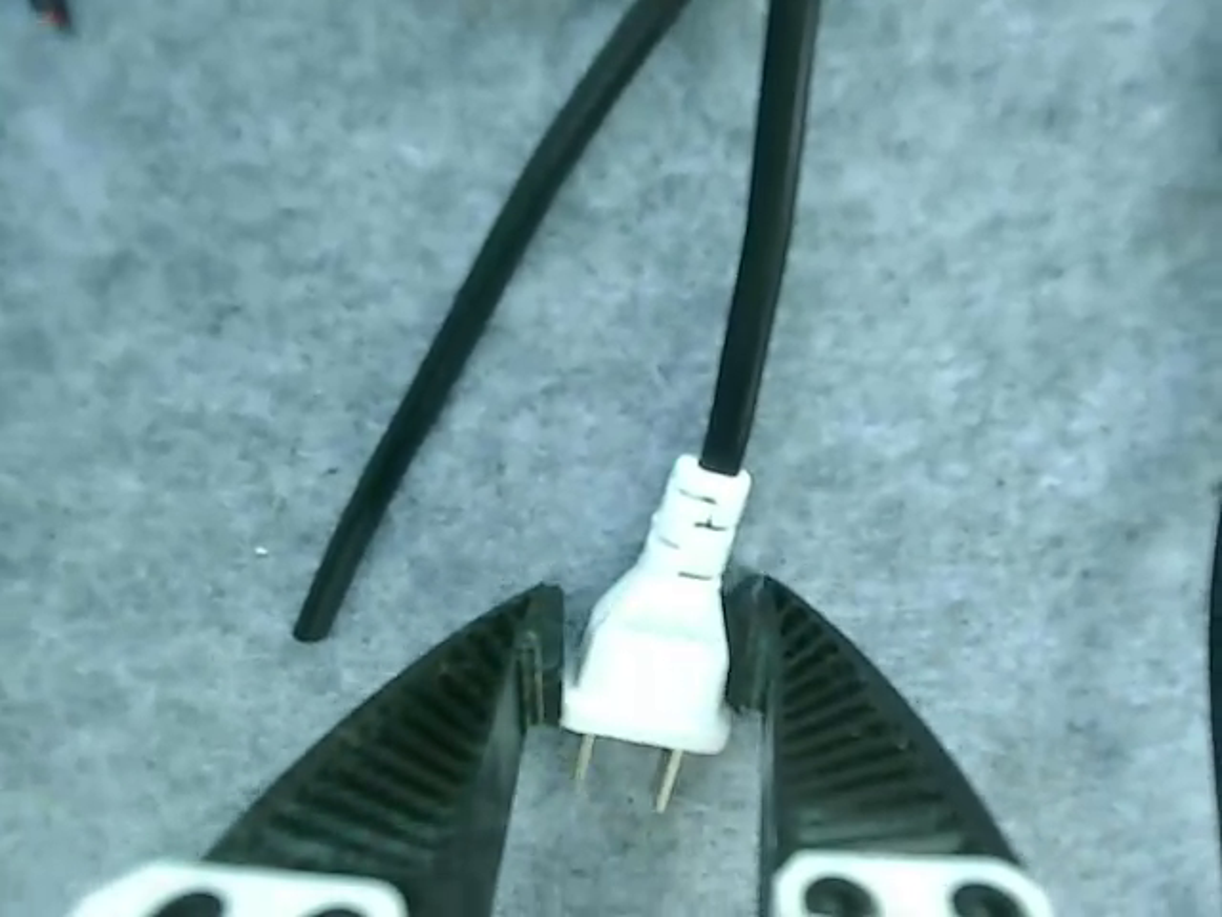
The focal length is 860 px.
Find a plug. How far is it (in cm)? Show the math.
Location: (646, 677)
Opposite edges: (589, 626), (726, 637)
Size in pixels = sqrt((726 - 589)^2 + (637 - 626)^2) = 137 px
True size ≈ 1.8 cm
Distance from the camera = focal length * true size / size in pixels = 860 * 1.8 / 137 = 11.3 cm
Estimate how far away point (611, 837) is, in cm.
13.5
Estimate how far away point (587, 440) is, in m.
0.111
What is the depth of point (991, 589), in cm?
11.8
